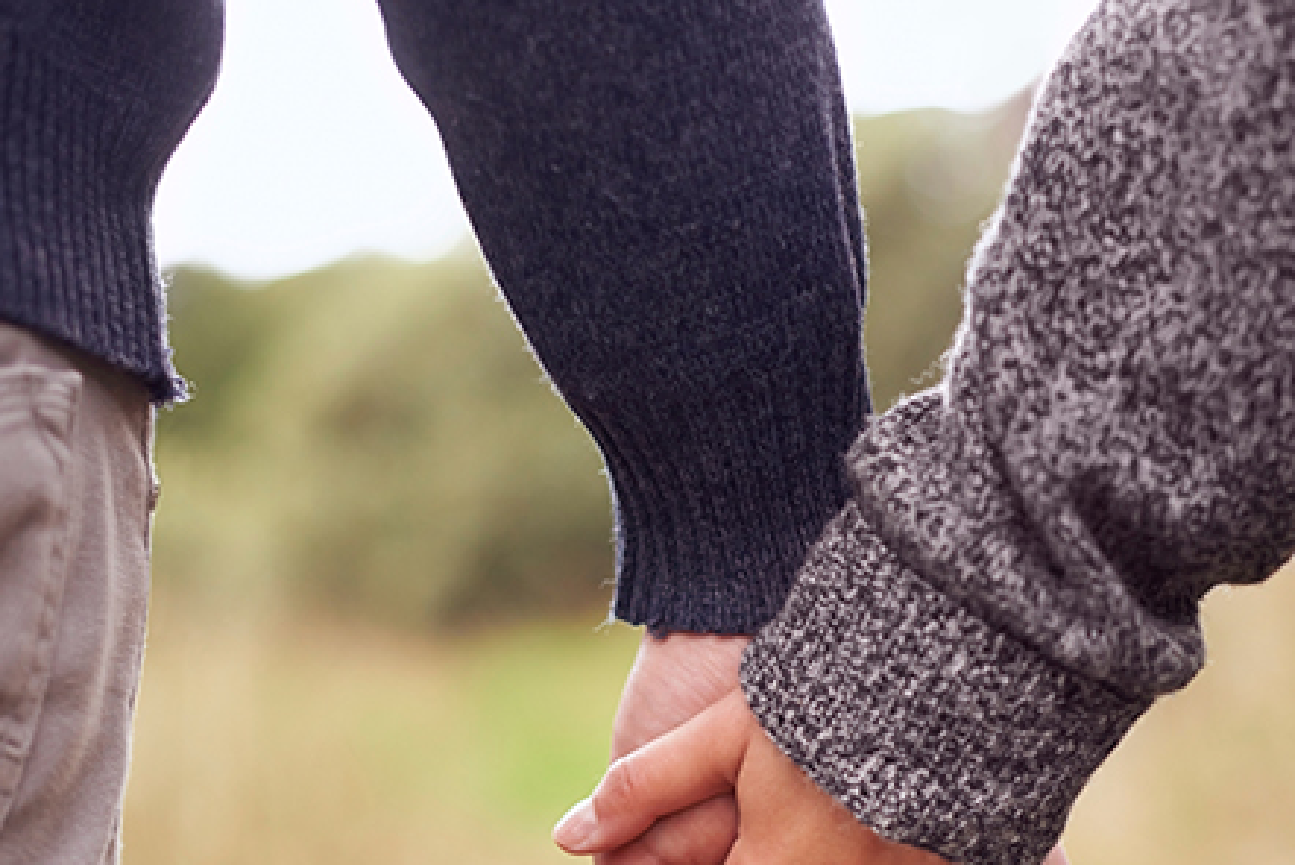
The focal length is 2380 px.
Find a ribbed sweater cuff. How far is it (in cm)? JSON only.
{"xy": [927, 711], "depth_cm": 64.3}
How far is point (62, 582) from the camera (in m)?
0.567
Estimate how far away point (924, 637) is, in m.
0.639
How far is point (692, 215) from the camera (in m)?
0.693
